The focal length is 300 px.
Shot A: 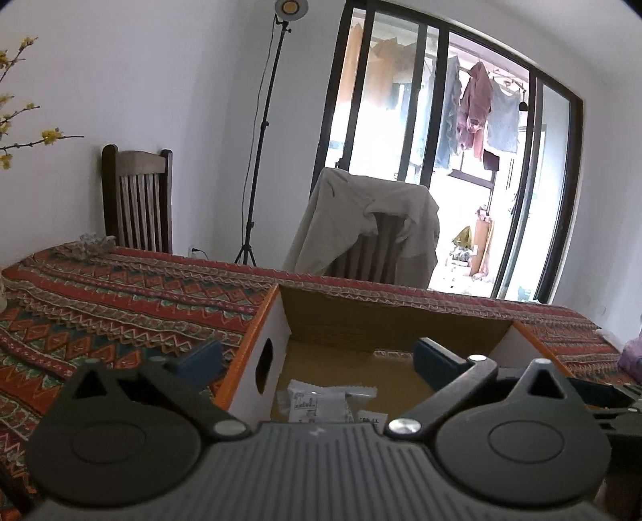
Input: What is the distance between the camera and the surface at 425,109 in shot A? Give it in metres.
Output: 1.84
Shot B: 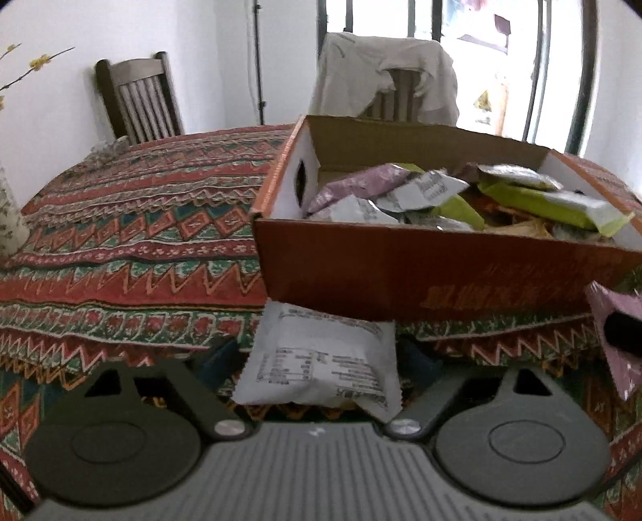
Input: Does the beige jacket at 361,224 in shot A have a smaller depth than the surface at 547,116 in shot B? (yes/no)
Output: yes
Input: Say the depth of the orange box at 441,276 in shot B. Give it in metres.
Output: 0.15
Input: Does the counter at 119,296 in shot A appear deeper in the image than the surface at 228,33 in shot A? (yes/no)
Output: no
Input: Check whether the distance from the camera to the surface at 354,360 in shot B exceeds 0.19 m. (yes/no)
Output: no
